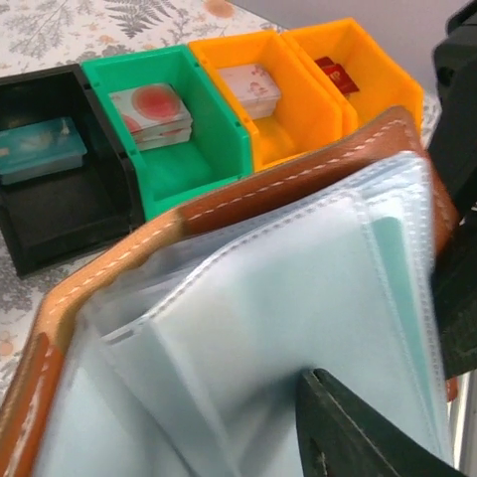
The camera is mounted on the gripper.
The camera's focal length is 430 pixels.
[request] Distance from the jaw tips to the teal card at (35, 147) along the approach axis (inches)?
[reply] 14.3 in
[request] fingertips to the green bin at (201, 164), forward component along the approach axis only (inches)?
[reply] 16.0 in
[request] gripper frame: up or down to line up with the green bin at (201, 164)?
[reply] down
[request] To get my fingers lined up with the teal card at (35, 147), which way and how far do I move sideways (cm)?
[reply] 16.2 cm left
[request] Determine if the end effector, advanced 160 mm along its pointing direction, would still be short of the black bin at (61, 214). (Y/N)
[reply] Y
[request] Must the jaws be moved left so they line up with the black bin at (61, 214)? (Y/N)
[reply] Y
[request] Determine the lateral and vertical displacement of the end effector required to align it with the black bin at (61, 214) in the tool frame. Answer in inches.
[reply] 5.2 in left, 3.5 in down
